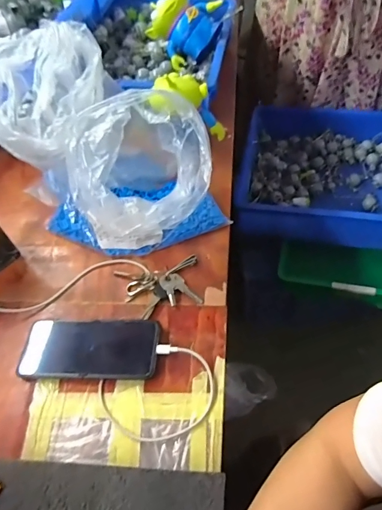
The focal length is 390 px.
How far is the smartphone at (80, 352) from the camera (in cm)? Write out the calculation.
Edges: (23, 350), (156, 349)
Physical span parallel to the image plane ≈ 16.8 cm
Span in pixels = √((156 - 23)² + (350 - 349)²) = 133 px
Depth = focal length · physical span / span in pixels = 390 · 16.8 / 133 = 49.3 cm
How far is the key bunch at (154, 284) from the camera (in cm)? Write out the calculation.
Edges: (114, 275), (198, 258)
Physical span parallel to the image plane ≈ 11.9 cm
Span in pixels = √((198 - 114)² + (275 - 258)²) = 86 px
Depth = focal length · physical span / span in pixels = 390 · 11.9 / 86 = 54.0 cm
